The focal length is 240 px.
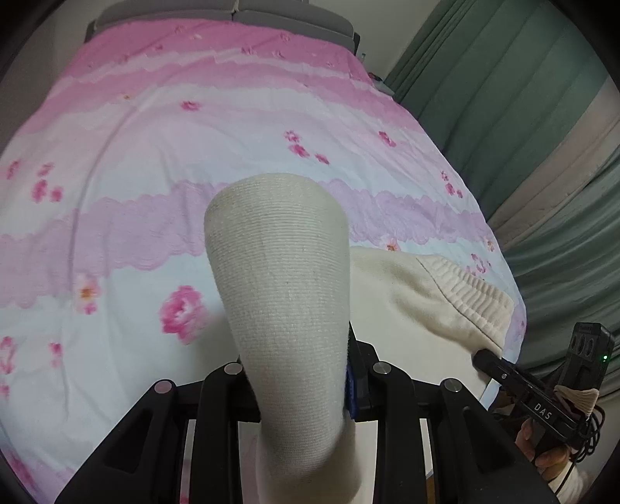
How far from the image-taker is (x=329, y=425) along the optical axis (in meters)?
0.061

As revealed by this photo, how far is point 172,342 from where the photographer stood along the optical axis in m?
0.247

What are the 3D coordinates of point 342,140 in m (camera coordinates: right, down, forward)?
(0.091, -0.309, 0.543)

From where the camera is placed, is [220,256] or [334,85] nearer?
[220,256]

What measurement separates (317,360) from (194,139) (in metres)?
0.446

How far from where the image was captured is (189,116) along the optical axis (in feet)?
1.250

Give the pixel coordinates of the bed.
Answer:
(116, 128)

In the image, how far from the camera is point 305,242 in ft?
0.234

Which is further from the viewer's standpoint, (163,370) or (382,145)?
(382,145)

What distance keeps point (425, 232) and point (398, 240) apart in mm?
115

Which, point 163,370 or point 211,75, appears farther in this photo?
point 211,75

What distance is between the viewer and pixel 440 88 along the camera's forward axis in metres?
1.259

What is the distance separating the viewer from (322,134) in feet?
1.701

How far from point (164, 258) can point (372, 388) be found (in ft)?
1.029

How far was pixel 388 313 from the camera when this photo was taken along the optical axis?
0.179 m

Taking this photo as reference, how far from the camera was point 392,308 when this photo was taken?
0.598ft

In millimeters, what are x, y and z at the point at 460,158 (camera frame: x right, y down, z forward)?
(1163, -796, 1406)

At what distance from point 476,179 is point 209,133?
175.7 cm
